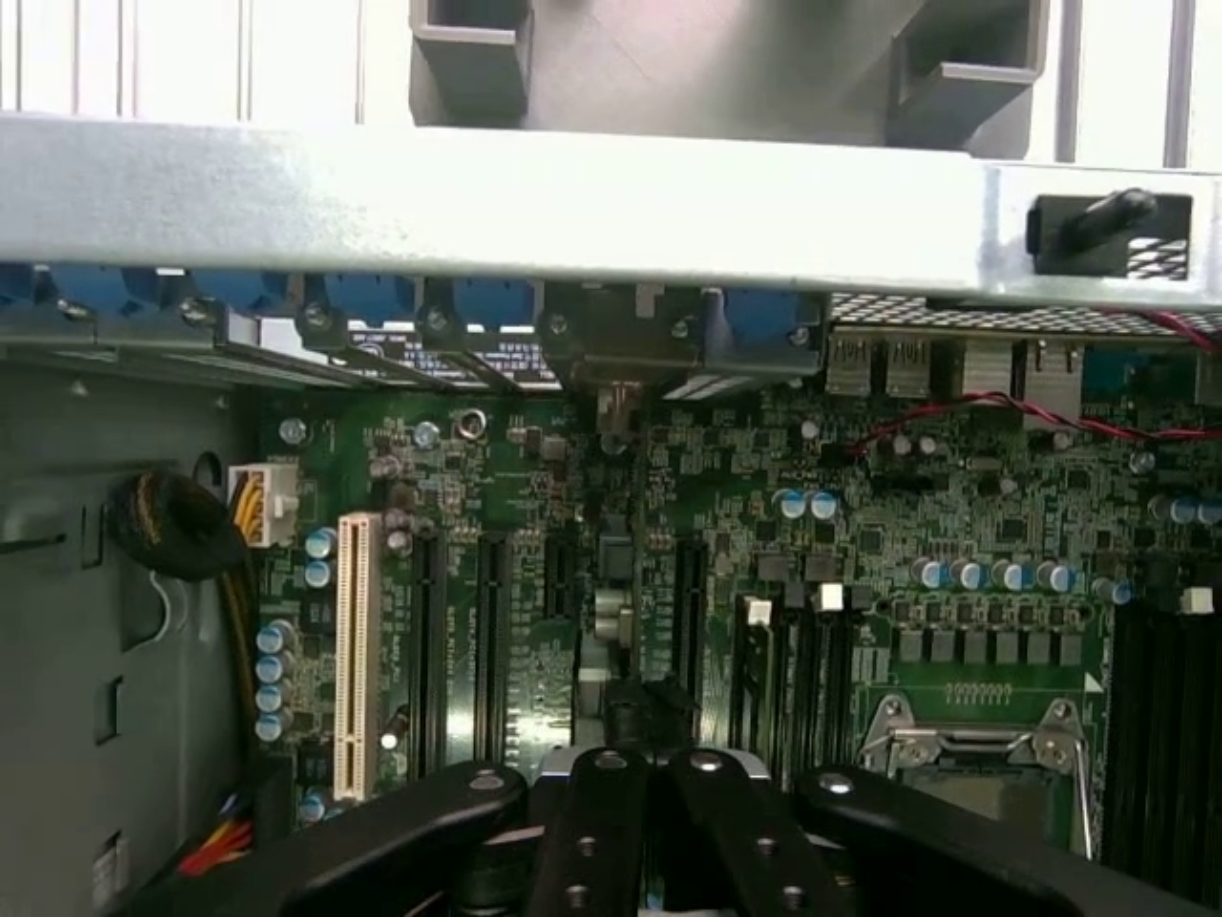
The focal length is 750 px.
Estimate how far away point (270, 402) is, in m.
0.233
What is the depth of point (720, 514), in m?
0.238
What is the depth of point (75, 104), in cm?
25.4
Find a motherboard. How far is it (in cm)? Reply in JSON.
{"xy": [898, 600], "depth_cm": 24.0}
